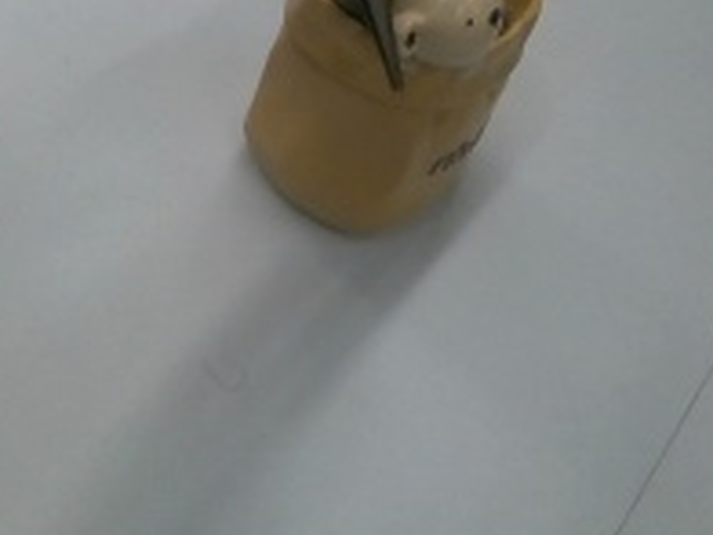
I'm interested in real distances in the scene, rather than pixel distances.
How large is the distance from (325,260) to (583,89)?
149 millimetres

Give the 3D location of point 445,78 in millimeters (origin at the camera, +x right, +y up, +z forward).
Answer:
(23, 50, 207)

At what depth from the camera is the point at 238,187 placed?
0.264 meters

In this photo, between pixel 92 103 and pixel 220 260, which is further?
pixel 92 103

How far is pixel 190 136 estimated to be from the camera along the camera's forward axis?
0.271 meters

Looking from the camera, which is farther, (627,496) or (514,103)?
(514,103)

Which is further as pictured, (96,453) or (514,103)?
(514,103)

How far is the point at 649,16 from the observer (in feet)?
1.219

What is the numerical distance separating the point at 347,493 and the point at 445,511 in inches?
1.09

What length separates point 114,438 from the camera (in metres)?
0.211

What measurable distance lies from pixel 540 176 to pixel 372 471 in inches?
5.27

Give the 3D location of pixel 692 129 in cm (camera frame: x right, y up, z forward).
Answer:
(14.0, 5.8, 33.5)

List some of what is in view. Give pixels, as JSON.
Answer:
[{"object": "tan cup-shaped holder", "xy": [383, 92]}]

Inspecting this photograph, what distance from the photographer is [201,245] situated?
9.79 inches

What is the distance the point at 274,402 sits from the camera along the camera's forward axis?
228mm

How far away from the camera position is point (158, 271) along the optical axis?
240 millimetres

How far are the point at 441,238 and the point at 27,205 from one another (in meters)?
0.136

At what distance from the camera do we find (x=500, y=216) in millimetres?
285
